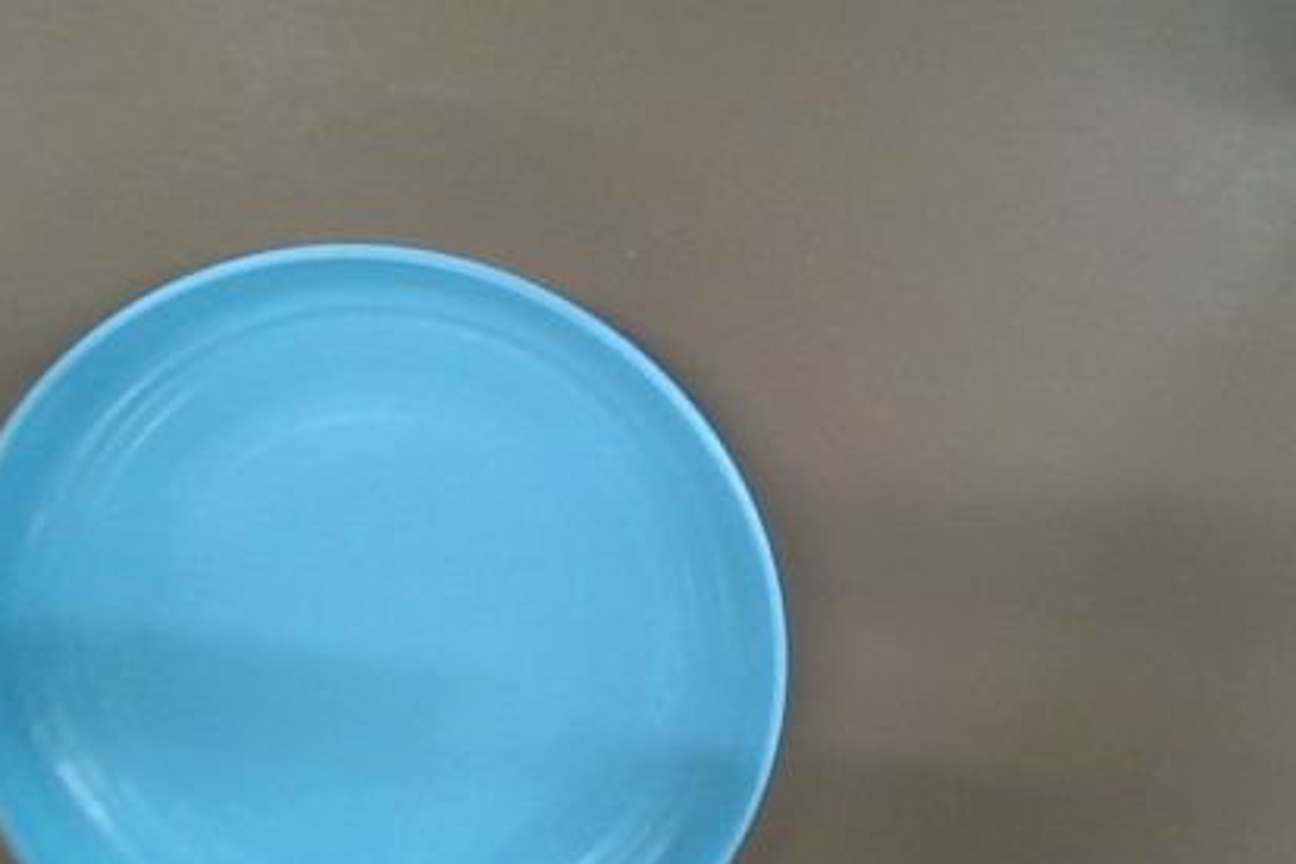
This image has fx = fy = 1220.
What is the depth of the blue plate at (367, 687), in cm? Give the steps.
Physical size ≈ 20.1 cm
Edge pixels: (5, 429), (730, 857)
Size in the image = √((730 − 5)² + (857 − 429)²) = 842 px
Depth = focal length × physical size ÷ size in the image = 1220 × 20.1 ÷ 842 = 29.1 cm
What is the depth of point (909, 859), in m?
0.323
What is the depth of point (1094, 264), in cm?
29.5
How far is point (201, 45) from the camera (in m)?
0.280
